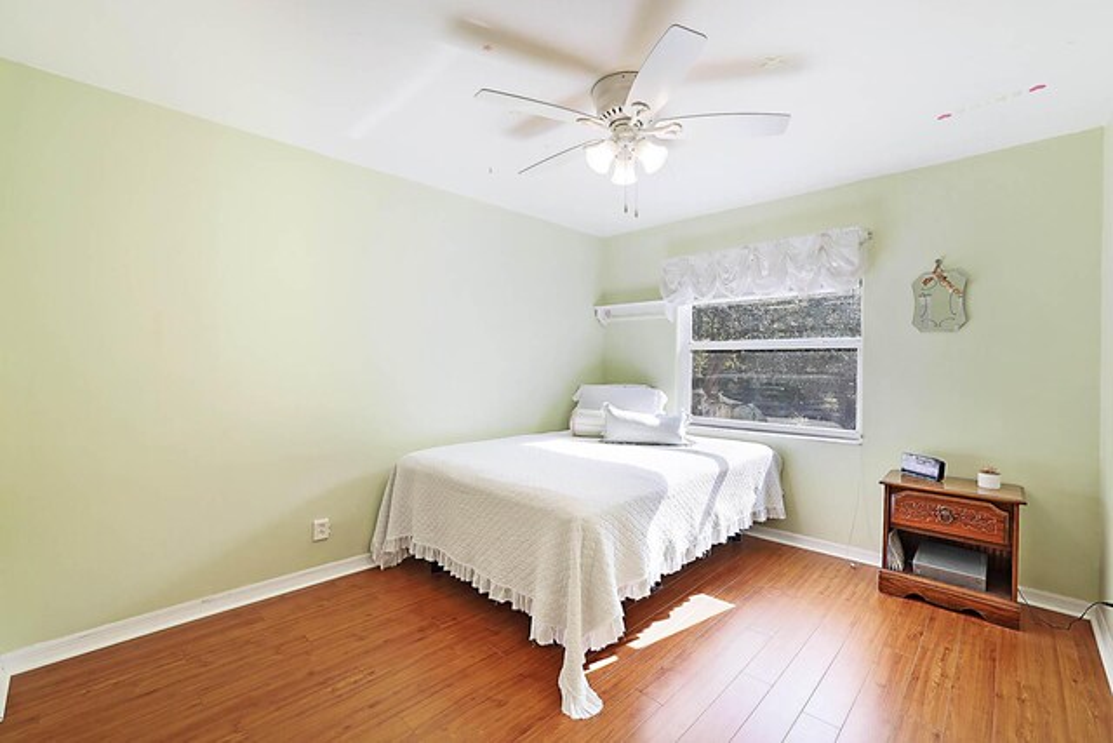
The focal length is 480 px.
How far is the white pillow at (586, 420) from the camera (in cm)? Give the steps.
Endpoints: (569, 422), (604, 422)
True size ≈ 25.5 cm
Size in pixels = 604 - 569 = 35 px
Depth = focal length × true size / size in pixels = 480 × 25.5 / 35 = 349.7 cm
